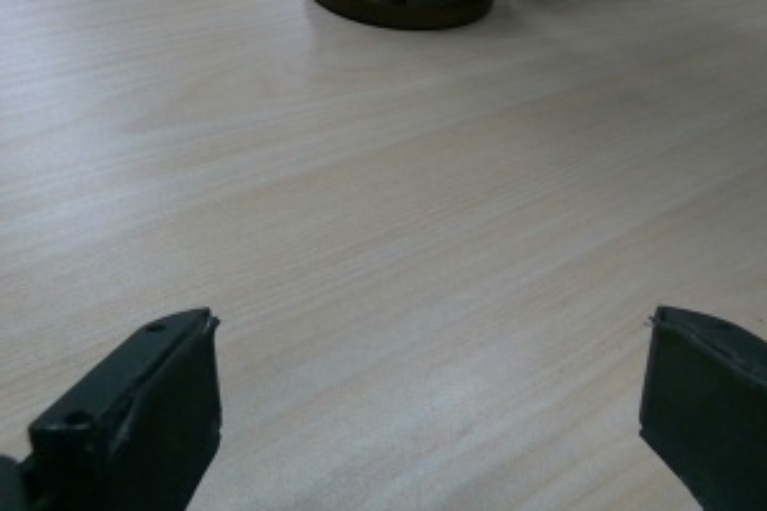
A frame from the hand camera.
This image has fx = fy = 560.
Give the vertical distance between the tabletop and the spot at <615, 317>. 0.000 m
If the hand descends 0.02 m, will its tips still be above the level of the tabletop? yes
